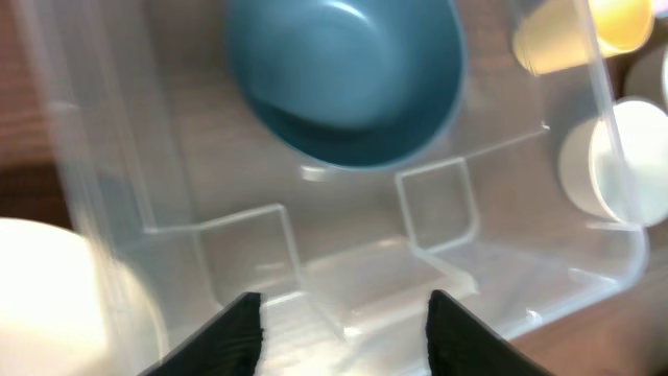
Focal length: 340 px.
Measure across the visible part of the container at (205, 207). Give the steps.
True size ≈ 51.4 cm
Edges: (66, 187), (633, 187)
Size in the image = 633 - 66 = 567 px
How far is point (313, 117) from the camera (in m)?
0.276
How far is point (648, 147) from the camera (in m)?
0.342
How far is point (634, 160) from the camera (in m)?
0.352
